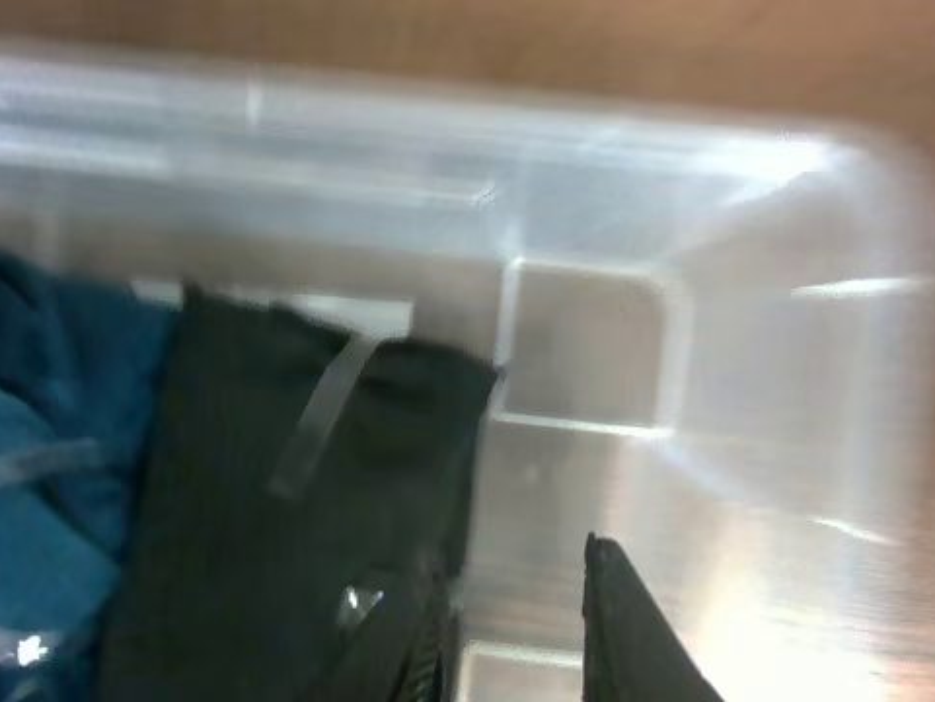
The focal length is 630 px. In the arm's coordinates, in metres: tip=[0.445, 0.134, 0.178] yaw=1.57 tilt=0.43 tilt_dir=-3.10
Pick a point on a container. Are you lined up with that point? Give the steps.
Container: pixel (682, 260)
Going straight down, the gripper lands at: (498, 432)
Gap right in the picture ≈ 0.079 m
Gap up in the picture ≈ 0.075 m
Picture right, in the arm's axes = (cos(yaw), sin(yaw)) = (cos(1.57), sin(1.57)) = (0.001, 1.000)
Picture up, in the arm's axes = (-sin(yaw), cos(yaw)) = (-1.000, 0.001)
Move = gap right * picture right + gap up * picture up = 0.079 * (0.001, 1.000) + 0.075 * (-1.000, 0.001) = (-0.075, 0.079) m
New position = tip + move = (0.445, 0.134) + (-0.075, 0.079) = (0.370, 0.213) m
Distance to move = sqrt((-0.075)^2 + 0.079^2) = 0.109 m
Lined up (within 0.02 m)? 0.109 >= 0.02, so no
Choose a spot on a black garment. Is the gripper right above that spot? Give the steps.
Black garment: pixel (254, 546)
Going straight down, the gripper lands at: (498, 432)
Gap right in the picture ≈ -0.083 m
Gap up in the picture ≈ -0.033 m
Picture right, in the arm's axes = (cos(yaw), sin(yaw)) = (cos(1.57), sin(1.57)) = (0.001, 1.000)
Picture up, in the arm's axes = (-sin(yaw), cos(yaw)) = (-1.000, 0.001)
Move = gap right * picture right + gap up * picture up = -0.083 * (0.001, 1.000) + (-0.033) * (-1.000, 0.001) = (0.033, -0.083) m
New position = tip + move = (0.445, 0.134) + (0.033, -0.083) = (0.478, 0.051) m
Distance to move = sqrt(0.033^2 + (-0.083)^2) = 0.089 m
Lined up (within 0.02 m)? 0.089 >= 0.02, so no
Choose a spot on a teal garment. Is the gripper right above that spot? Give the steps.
Teal garment: pixel (16, 351)
Going straight down, the gripper lands at: (498, 432)
Gap right in the picture ≈ -0.148 m
Gap up in the picture ≈ 0.033 m
Picture right, in the arm's axes = (cos(yaw), sin(yaw)) = (cos(1.57), sin(1.57)) = (0.001, 1.000)
Picture up, in the arm's axes = (-sin(yaw), cos(yaw)) = (-1.000, 0.001)
Move = gap right * picture right + gap up * picture up = -0.148 * (0.001, 1.000) + 0.033 * (-1.000, 0.001) = (-0.033, -0.148) m
New position = tip + move = (0.445, 0.134) + (-0.033, -0.148) = (0.412, -0.014) m
Distance to move = sqrt((-0.033)^2 + (-0.148)^2) = 0.152 m
Lined up (within 0.02 m)? 0.152 >= 0.02, so no
